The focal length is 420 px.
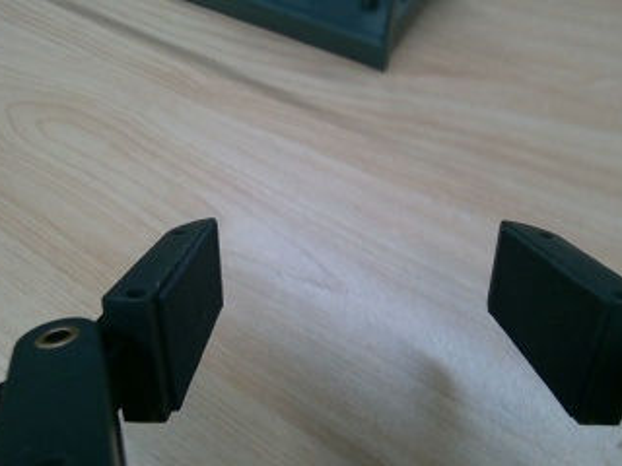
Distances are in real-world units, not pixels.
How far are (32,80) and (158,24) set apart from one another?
6.9 centimetres

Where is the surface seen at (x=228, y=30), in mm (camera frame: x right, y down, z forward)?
(-43, -106, 220)

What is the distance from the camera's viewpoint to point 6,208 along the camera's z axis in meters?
0.155

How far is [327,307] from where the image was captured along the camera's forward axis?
12.9cm

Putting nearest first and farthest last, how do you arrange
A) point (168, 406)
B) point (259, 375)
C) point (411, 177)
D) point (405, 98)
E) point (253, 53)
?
point (168, 406)
point (259, 375)
point (411, 177)
point (405, 98)
point (253, 53)

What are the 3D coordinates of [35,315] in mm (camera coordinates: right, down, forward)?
(-84, 25, 129)

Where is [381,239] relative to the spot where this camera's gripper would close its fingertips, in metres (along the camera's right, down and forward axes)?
(0.012, -0.006, 0.030)

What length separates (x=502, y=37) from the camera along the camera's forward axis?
8.33 inches

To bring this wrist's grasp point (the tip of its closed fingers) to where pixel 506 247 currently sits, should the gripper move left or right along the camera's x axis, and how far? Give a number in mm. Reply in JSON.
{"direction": "right", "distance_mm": 33}

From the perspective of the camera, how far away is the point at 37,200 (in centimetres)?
15.6

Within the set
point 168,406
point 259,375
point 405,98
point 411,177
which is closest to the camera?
point 168,406

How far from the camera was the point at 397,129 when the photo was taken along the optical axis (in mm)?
173

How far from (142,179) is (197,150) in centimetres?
2.4

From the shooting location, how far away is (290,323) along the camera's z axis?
0.126m

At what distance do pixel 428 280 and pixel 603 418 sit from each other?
2.55 inches

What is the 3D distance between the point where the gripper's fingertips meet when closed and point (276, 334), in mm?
33

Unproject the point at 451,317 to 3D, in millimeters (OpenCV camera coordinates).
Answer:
(42, 25, 126)

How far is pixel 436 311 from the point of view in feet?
0.417

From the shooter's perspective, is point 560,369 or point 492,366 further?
point 492,366

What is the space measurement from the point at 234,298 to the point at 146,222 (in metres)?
0.045

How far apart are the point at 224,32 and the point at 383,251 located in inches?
6.02

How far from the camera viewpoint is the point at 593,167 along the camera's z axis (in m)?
0.159

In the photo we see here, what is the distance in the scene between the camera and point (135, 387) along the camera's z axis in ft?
0.236

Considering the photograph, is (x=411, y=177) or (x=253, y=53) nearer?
(x=411, y=177)

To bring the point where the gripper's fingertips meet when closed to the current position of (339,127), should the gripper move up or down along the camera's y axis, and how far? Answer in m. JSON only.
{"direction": "up", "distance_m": 0.052}

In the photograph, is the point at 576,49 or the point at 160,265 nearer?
the point at 160,265

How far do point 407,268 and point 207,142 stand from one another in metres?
0.095
